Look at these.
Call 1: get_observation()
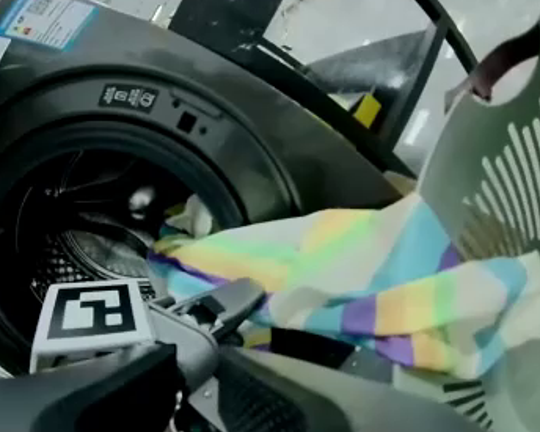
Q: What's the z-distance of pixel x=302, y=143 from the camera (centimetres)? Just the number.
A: 28.9
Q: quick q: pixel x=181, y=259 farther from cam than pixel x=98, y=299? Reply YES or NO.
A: YES
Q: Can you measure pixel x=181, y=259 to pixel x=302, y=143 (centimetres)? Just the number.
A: 20.9
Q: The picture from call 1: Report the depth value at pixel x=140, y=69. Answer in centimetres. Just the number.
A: 18.7
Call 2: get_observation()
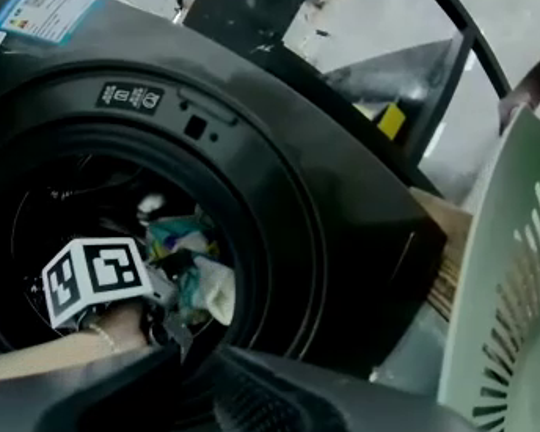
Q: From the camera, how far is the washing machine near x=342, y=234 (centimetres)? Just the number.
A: 28.0
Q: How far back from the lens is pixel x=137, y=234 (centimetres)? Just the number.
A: 59.3
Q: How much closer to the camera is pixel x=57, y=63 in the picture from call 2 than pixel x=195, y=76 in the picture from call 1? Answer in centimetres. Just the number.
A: 8.6
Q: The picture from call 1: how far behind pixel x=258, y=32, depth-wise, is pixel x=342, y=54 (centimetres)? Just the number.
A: 50.0
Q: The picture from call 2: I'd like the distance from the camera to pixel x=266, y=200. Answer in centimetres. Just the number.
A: 24.0
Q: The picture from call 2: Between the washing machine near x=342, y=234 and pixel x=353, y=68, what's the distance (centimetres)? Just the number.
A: 88.7
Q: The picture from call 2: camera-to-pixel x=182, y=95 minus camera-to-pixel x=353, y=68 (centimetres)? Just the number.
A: -69.2
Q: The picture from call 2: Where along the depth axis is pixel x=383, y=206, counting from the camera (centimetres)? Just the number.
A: 30.3
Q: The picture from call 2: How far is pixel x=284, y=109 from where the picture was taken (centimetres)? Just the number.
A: 22.8
